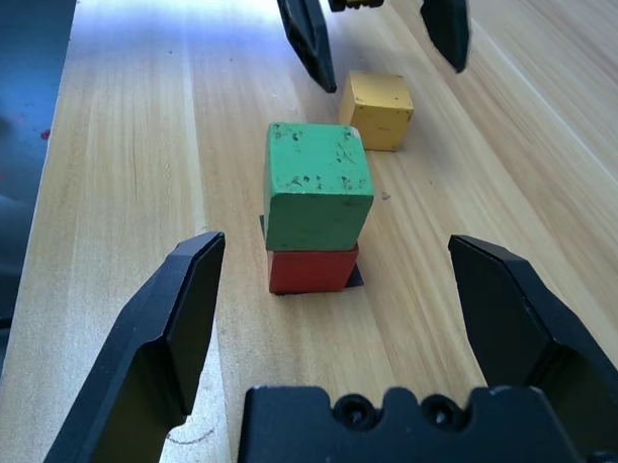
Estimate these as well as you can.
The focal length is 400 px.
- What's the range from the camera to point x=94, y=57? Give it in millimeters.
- ~307 millimeters
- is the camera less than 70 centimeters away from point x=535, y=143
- Yep
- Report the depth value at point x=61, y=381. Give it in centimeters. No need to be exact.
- ~17 centimeters
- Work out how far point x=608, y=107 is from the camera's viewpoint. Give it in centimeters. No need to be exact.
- ~37 centimeters
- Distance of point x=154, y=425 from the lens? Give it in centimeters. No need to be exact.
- ~8 centimeters
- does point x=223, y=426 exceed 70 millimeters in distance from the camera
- Yep
